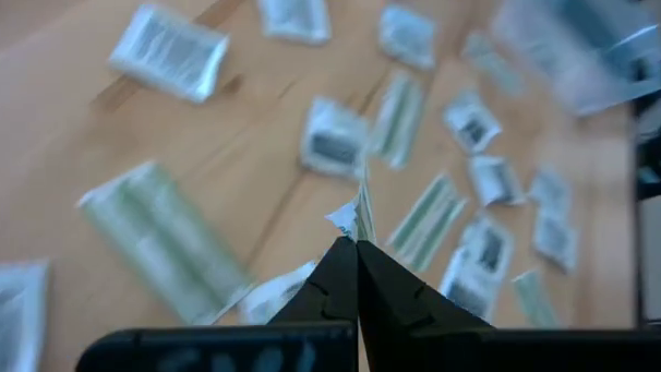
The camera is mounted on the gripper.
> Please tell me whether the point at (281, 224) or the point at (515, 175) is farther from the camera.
the point at (515, 175)
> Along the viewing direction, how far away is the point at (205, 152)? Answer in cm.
20.7cm
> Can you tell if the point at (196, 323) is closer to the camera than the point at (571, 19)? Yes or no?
yes
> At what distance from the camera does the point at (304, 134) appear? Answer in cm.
24.4cm
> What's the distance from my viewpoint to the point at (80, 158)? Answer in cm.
17.5cm
